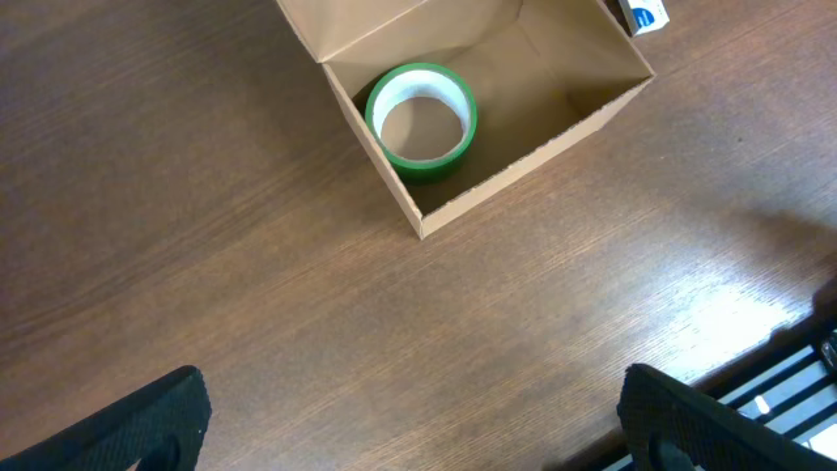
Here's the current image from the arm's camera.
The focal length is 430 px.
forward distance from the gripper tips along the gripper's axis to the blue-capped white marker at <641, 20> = 14.2 in
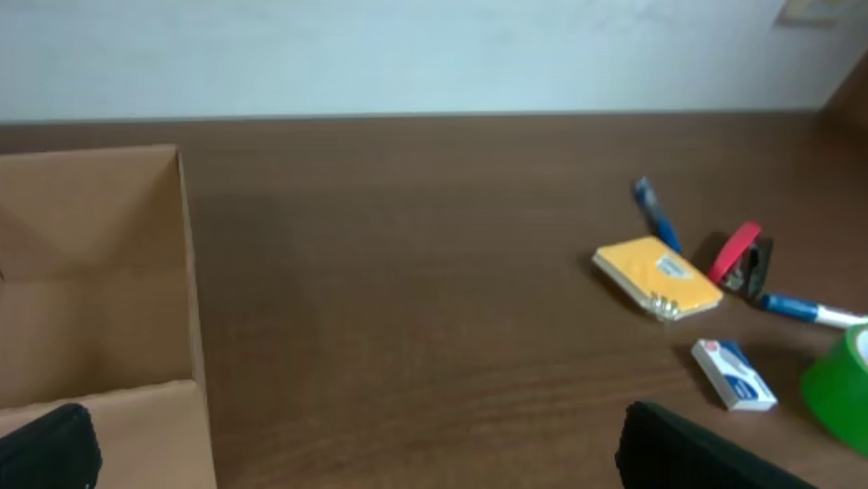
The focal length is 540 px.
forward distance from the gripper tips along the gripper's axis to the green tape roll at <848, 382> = 8.2 in
